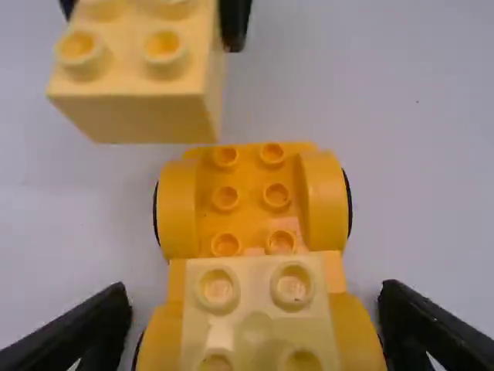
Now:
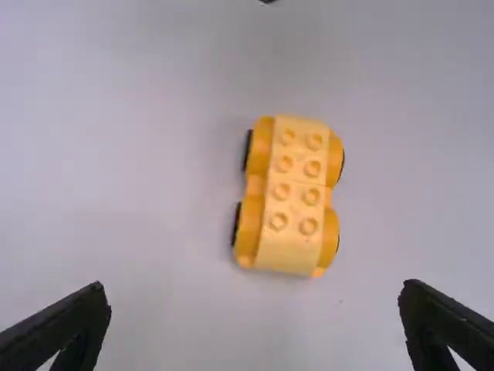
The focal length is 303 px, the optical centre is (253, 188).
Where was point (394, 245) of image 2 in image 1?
hidden
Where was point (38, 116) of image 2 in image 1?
out of view
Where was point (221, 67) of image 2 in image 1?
hidden
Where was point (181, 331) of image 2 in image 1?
out of view
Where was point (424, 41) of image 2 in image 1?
[422, 20]
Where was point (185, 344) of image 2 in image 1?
out of view
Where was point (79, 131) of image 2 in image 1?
out of view
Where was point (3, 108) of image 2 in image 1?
out of view
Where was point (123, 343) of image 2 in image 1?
out of view
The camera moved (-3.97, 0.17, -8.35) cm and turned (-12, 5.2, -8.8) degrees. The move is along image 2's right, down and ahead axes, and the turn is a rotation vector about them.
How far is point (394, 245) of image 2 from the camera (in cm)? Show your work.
Same point in image 1: hidden, so can't triangulate
Depth: about 19.3 cm
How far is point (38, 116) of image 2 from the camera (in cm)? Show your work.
Same point in image 1: out of view, so can't triangulate
Depth: about 19.1 cm
